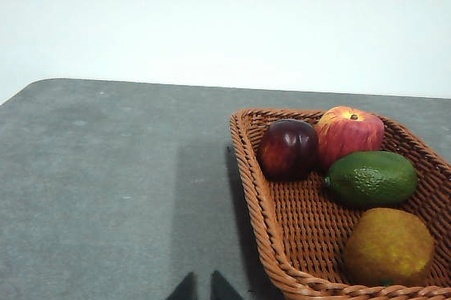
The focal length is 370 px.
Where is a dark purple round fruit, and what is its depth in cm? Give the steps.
Pixel: (288, 150)
Edge pixels: (287, 119), (287, 180)
Size in the image = 180 - 119 = 61 px
Actual size ≈ 6.4 cm
Depth = focal length × actual size / size in the image = 370 × 6.4 / 61 = 38.8 cm
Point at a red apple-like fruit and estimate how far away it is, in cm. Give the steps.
Pixel: (351, 133)
Edge pixels: (317, 143), (379, 119)
Size in the image = √((379 - 317)² + (143 - 119)²) = 66 px
Actual size ≈ 6.6 cm
Depth = focal length × actual size / size in the image = 370 × 6.6 / 66 = 37.0 cm
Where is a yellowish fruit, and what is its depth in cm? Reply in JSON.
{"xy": [389, 247], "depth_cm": 24.8}
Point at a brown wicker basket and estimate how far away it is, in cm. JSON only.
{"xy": [263, 203], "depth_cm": 27.0}
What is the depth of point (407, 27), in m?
0.670
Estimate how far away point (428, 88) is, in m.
0.740
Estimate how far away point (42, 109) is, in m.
0.561
